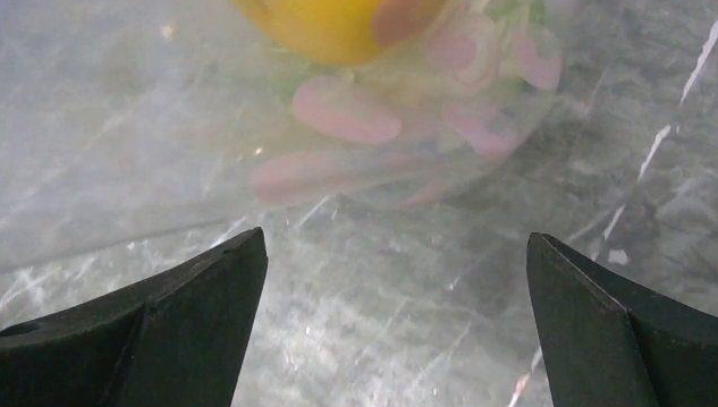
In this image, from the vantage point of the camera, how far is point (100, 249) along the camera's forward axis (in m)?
0.34

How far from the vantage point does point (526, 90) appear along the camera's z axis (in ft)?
0.77

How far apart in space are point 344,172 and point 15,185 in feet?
0.91

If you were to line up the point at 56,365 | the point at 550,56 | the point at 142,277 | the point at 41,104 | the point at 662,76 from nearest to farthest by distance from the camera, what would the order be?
the point at 56,365
the point at 662,76
the point at 550,56
the point at 142,277
the point at 41,104

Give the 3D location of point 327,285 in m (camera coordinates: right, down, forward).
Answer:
(-0.016, 0.042, 0.263)

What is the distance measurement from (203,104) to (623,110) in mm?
252

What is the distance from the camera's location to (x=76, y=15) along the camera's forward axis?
0.41m

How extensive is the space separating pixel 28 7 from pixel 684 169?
1.679ft

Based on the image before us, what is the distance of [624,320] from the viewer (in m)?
0.08

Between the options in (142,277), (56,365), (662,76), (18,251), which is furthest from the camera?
(18,251)

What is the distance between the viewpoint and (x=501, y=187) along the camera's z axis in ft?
0.76

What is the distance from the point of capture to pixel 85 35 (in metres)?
0.40

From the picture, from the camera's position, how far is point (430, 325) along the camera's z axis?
0.23 meters

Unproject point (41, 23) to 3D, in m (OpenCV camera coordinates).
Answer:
(-0.262, -0.150, 0.431)

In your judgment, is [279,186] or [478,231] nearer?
[478,231]

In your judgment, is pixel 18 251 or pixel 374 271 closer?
pixel 374 271

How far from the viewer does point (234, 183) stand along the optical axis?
1.001 feet

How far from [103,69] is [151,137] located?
3.30 inches

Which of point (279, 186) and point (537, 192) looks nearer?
point (537, 192)

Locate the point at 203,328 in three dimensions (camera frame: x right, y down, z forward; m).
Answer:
(-0.033, 0.027, 0.111)

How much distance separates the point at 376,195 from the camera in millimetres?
261

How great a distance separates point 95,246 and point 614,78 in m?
0.33

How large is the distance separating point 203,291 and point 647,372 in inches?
3.41
